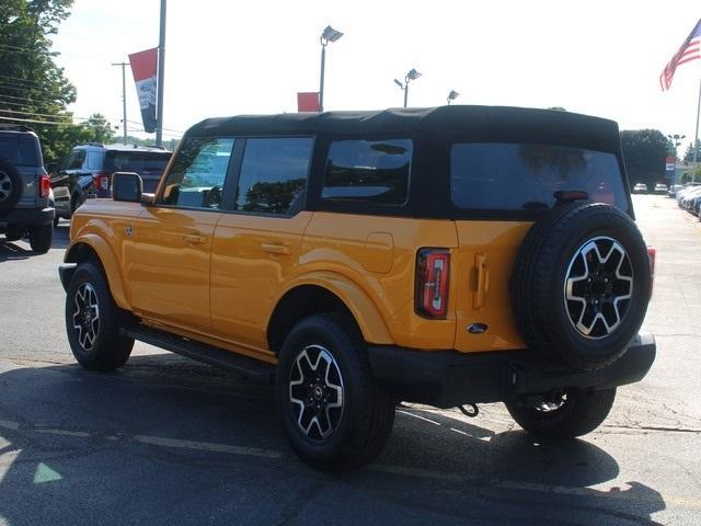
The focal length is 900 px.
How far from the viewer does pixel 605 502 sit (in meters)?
4.45

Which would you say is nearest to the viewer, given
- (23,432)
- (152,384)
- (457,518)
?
(457,518)

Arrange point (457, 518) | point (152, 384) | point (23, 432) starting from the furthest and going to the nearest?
1. point (152, 384)
2. point (23, 432)
3. point (457, 518)

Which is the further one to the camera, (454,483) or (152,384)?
(152,384)

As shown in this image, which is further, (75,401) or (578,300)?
(75,401)

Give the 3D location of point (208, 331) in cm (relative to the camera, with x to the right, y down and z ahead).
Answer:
(-91, 44, 577)

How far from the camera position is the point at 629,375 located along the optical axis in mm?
4855

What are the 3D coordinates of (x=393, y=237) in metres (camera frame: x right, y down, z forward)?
(0.21, -0.12, 4.34)

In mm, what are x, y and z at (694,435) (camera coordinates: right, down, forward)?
(2211, 1107, 5762)

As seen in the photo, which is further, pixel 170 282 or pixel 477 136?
pixel 170 282

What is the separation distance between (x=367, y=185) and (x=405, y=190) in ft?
1.02

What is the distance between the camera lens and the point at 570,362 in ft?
14.3

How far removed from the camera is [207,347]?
231 inches

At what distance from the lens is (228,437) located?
17.5 ft

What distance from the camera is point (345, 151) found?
4930 millimetres

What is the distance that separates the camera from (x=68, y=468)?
185 inches

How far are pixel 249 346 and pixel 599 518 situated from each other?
90.4 inches

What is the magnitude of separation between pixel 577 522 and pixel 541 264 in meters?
1.20

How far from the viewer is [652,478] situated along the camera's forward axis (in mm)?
4867

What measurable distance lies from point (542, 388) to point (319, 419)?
3.85 ft

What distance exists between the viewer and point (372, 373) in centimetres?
442

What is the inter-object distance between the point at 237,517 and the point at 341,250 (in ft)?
4.63

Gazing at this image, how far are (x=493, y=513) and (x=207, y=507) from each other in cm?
135
